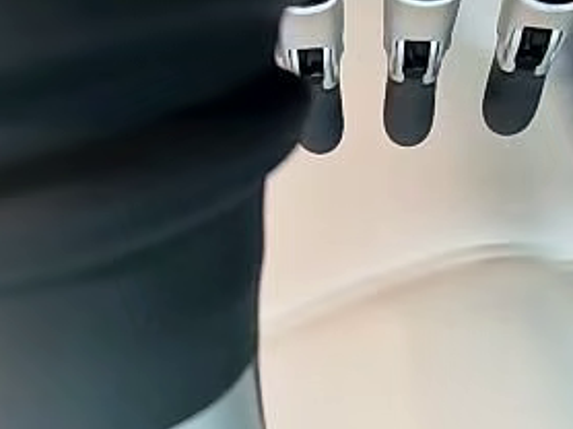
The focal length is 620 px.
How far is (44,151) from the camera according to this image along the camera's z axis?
0.174 feet

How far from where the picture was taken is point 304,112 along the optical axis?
2.67 inches

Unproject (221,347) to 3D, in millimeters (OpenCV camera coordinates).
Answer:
(-7, 14, 68)

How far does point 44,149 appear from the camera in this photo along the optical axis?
53mm

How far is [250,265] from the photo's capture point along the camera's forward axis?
7.0 cm

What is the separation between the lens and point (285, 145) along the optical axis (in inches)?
2.60

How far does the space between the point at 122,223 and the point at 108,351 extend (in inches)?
0.52

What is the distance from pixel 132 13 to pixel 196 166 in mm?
14

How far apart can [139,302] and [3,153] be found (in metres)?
0.02

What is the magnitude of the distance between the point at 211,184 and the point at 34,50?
0.061ft

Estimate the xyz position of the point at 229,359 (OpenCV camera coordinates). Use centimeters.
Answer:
(-0.6, 1.6, 6.9)

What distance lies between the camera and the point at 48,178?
0.176 feet

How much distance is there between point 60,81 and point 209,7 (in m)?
0.01

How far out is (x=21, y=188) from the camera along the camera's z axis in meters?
0.05

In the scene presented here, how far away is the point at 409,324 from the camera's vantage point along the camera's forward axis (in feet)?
1.09

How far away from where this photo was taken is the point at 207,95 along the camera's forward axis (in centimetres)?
5.8

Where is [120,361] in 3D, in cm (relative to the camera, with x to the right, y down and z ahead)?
(-1.5, 1.4, 6.2)
